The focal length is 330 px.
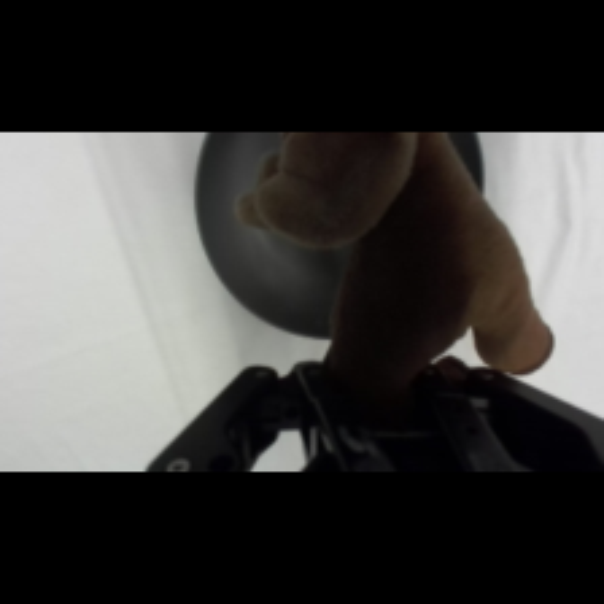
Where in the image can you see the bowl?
(244, 230)

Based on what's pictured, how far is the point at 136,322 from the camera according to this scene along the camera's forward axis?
282 millimetres

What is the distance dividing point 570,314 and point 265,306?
27.2 cm

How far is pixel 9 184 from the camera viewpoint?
0.244 meters

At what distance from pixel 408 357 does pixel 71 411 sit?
33.6cm

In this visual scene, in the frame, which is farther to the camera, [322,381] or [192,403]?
[192,403]

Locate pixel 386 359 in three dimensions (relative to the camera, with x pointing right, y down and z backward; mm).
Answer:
(28, 18, -107)

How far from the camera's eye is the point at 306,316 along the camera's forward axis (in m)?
0.235

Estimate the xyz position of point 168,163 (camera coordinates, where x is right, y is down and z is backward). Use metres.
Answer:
(-0.100, -0.107, -0.242)

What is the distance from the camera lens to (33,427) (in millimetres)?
314

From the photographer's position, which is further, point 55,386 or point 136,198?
point 55,386

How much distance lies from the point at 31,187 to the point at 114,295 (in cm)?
9.7

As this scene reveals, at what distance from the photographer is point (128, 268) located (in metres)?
0.267

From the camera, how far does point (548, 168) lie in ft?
0.822

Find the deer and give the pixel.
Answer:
(392, 257)

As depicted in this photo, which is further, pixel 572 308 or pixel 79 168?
pixel 572 308

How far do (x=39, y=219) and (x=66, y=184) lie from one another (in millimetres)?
37

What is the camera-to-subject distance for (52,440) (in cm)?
32.0

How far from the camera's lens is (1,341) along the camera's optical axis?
0.284 metres
